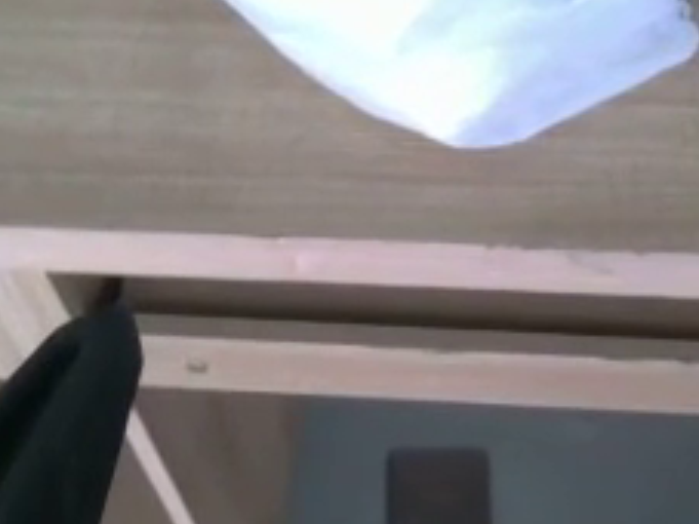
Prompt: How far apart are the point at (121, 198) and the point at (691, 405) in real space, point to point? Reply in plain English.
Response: 29.8 centimetres

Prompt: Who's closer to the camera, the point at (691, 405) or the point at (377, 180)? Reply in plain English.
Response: It looks like the point at (377, 180) is nearer.

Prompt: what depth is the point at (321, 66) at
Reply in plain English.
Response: It's roughly 42.4 centimetres from the lens.

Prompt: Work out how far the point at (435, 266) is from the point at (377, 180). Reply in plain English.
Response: Approximately 4.6 centimetres.

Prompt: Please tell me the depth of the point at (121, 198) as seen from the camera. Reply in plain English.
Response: Maybe 43.5 centimetres.

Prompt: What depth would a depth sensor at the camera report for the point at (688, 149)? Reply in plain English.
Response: Looks like 43.8 centimetres.

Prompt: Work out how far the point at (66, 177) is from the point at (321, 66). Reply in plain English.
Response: The distance is about 11.8 centimetres.

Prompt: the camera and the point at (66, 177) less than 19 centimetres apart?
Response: No.

